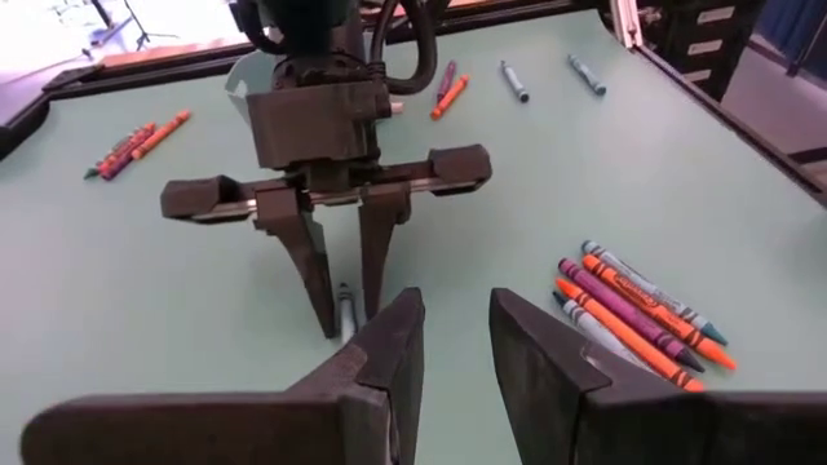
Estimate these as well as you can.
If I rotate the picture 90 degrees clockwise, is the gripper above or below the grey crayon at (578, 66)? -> above
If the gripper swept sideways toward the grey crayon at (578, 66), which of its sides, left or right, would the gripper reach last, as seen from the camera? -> right
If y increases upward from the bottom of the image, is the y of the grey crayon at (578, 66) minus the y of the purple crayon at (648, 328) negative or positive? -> positive
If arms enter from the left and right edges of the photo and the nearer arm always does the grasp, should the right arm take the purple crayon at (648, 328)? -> yes
